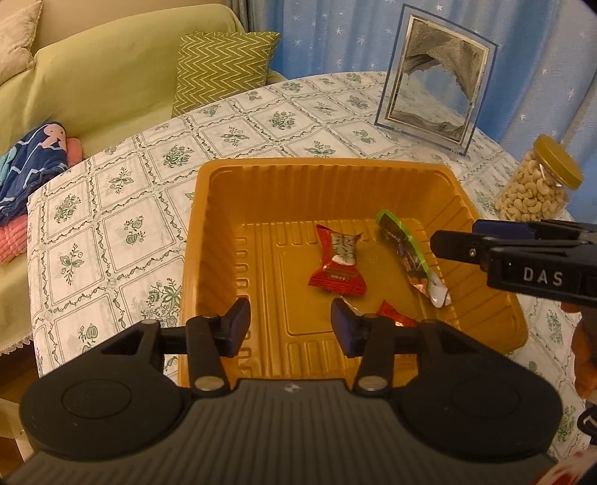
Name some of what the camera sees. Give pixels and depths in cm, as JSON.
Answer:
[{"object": "gold plastic tray", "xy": [316, 166], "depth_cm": 25.8}, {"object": "green sofa", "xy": [111, 82], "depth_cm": 79.7}, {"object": "long green-edged snack packet", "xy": [410, 254], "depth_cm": 24.9}, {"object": "floral cloth", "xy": [122, 232], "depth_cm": 26.8}, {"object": "red wrapped candy", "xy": [338, 262], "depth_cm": 23.2}]

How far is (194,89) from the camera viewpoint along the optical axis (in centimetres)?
86.9

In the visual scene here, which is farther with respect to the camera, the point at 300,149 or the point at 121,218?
the point at 300,149

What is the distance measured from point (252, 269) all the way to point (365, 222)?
0.439 feet

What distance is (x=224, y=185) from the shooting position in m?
0.25

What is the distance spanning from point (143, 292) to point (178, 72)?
3.213 feet

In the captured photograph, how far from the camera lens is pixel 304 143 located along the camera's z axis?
1.260 ft

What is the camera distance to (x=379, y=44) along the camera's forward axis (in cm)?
66.0

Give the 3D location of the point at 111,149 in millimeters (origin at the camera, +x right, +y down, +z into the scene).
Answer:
(-279, -133, 350)

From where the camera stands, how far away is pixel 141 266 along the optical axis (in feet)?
0.81

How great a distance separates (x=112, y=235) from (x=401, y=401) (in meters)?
0.31

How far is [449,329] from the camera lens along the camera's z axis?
82mm

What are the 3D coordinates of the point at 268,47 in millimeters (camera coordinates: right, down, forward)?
(-83, -650, 802)

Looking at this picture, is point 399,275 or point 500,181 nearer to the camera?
point 399,275

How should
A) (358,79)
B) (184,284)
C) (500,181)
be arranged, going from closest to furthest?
(184,284) → (500,181) → (358,79)

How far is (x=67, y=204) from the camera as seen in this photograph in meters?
0.28

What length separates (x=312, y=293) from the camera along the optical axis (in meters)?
0.25

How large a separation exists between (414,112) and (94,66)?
1.10m
